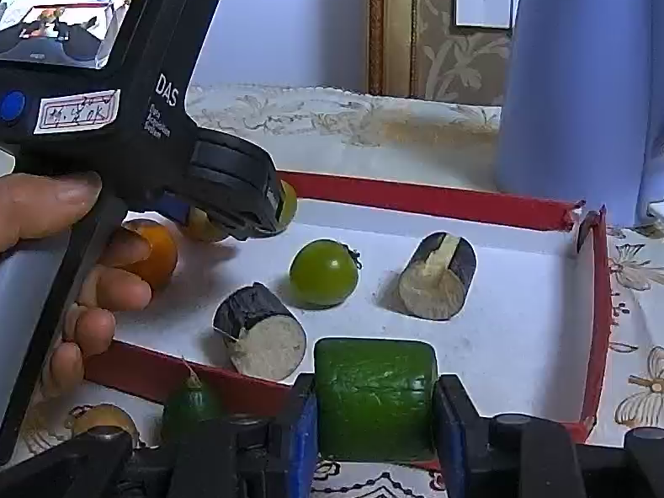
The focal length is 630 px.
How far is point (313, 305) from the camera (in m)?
0.328
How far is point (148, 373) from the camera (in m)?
0.245
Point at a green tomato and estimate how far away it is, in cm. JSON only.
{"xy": [325, 272], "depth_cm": 31.6}
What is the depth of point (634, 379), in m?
0.276
